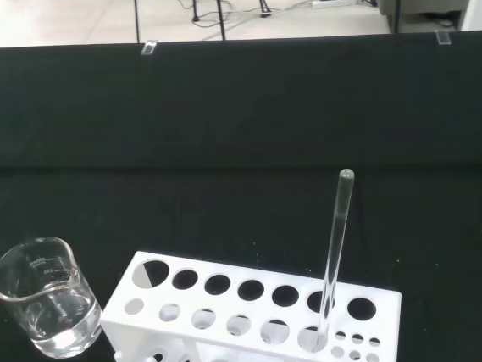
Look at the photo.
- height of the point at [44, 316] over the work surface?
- 6.1 cm
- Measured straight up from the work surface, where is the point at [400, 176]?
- 0.0 cm
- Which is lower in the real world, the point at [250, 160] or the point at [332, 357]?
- the point at [250, 160]
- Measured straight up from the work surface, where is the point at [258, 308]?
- 8.8 cm
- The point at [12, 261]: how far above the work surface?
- 9.1 cm
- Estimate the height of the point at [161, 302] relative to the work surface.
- 8.7 cm
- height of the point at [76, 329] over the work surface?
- 3.3 cm
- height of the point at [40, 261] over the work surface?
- 7.2 cm
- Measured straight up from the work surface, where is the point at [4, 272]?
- 9.1 cm
